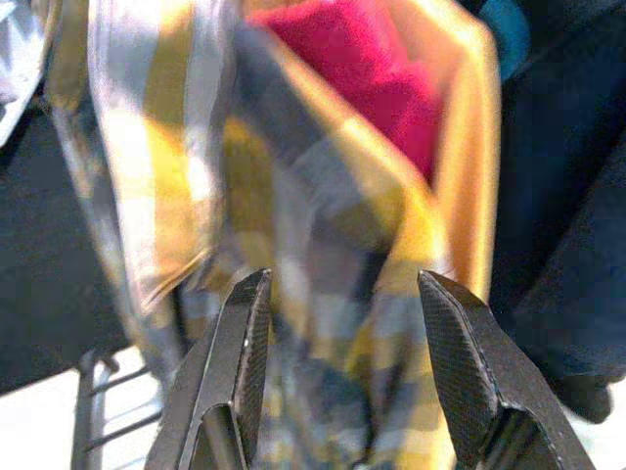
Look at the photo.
> I need the actual distance from the spot at pixel (529, 450) to the spot at pixel (238, 343), not the on-screen one. Round it.
~5 cm
> What distance separates the spot at pixel (490, 448) from the spot at pixel (230, 412)? Round it.
Looks like 5 cm.
> Can you tell how far the spot at pixel (529, 386) is from the camera? Round it.
The depth is 7 cm.
